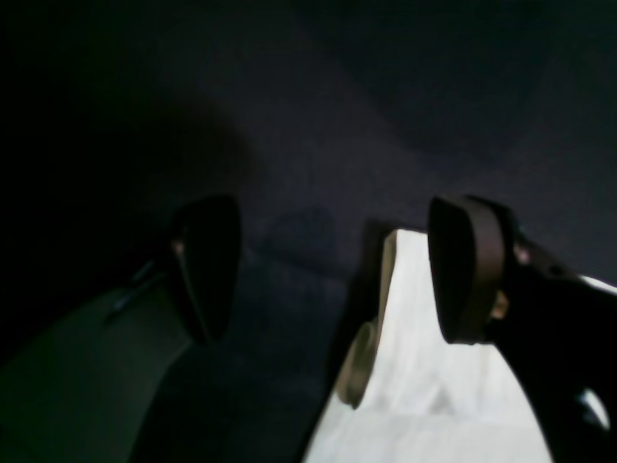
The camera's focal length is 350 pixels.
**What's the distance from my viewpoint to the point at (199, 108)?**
171 millimeters

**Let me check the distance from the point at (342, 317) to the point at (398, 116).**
108 millimeters

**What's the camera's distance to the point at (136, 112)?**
170 millimeters

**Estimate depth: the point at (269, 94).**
173 millimeters

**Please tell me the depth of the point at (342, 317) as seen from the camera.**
181 millimeters

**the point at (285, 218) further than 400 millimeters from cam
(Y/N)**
N

